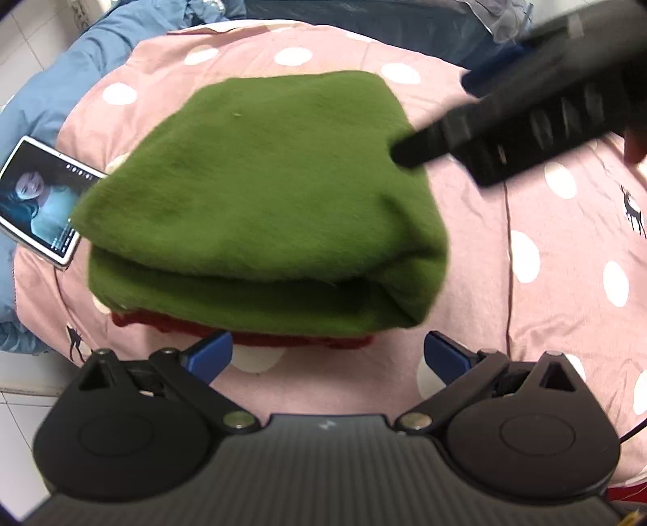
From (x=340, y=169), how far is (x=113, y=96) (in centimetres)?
53.9

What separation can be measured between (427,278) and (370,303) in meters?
0.05

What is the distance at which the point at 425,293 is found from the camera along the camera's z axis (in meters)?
0.19

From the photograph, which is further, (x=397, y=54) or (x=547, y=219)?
(x=397, y=54)

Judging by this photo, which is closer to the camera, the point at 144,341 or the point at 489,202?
the point at 144,341

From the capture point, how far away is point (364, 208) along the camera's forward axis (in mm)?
189

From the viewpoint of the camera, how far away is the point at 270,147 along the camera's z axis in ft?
0.71

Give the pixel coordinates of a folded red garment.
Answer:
[251,338]

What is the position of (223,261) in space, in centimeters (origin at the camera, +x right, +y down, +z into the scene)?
(-6.5, 0.0, 18.1)

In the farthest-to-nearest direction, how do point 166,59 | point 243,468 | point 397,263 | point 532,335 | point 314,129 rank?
point 166,59, point 532,335, point 314,129, point 397,263, point 243,468

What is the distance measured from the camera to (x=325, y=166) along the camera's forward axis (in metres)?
0.21

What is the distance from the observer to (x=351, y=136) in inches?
8.68

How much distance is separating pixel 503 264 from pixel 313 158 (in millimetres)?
283

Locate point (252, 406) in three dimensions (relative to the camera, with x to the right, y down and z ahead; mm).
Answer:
(-82, 155, 292)

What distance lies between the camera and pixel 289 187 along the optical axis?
0.20m

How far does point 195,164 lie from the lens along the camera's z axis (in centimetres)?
20.8

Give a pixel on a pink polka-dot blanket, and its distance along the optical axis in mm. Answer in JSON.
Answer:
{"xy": [545, 251], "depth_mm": 336}

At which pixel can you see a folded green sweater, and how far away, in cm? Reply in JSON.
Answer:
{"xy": [263, 202], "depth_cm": 19.5}

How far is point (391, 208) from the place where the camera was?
187 mm

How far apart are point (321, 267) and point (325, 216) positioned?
3.3 cm
